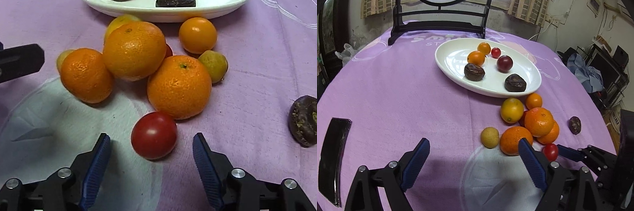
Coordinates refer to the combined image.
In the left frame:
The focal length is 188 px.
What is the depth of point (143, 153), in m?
0.11
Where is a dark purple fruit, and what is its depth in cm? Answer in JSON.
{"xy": [308, 120], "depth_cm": 10.9}
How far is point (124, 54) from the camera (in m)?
0.11
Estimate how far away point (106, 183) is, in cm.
11.2
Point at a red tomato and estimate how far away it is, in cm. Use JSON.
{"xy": [153, 135], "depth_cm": 10.7}
